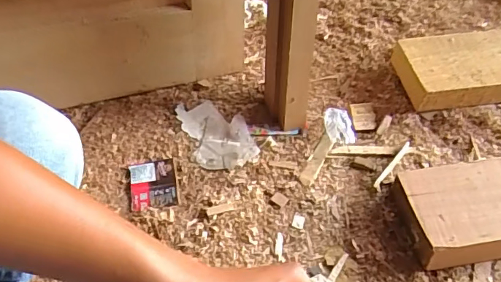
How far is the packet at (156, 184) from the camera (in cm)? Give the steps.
Opposite edges: (129, 188), (177, 181)
Real span: about 8.4 cm
Span in pixels = sqrt((177 - 129)^2 + (188 - 181)^2) = 49 px
Focal length: about 460 px
Distance from the camera = focal length * real span / span in pixels = 460 * 8.4 / 49 = 78.9 cm
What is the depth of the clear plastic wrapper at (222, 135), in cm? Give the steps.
Opposite edges: (203, 101), (233, 169)
Real span: about 13.8 cm
Span in pixels = sqrt((233 - 203)^2 + (169 - 101)^2) = 74 px
Distance from the camera = focal length * real span / span in pixels = 460 * 13.8 / 74 = 85.8 cm
